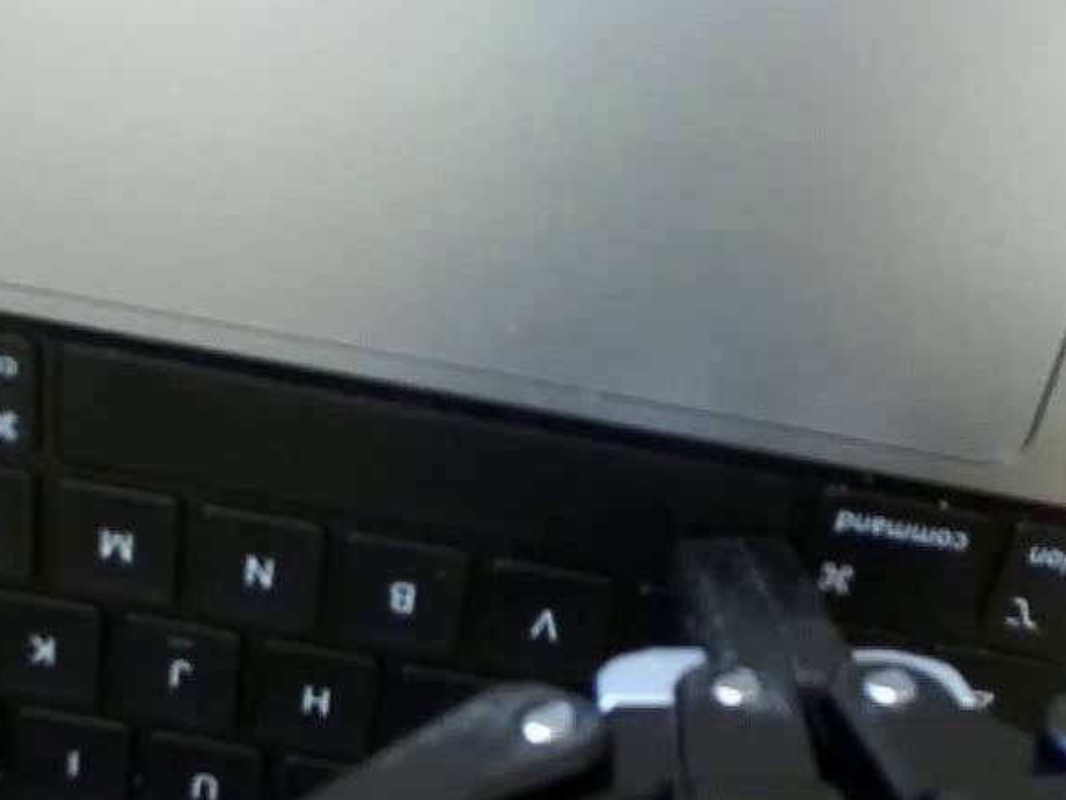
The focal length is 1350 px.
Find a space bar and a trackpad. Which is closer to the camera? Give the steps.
Space bar: at (356, 454), depth ≈ 16.9 cm
Trackpad: at (626, 109), depth ≈ 14.7 cm
Comparison: 14.7 < 16.9
Answer: trackpad
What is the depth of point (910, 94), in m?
0.144
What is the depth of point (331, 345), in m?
0.163
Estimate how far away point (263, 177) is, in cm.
15.4
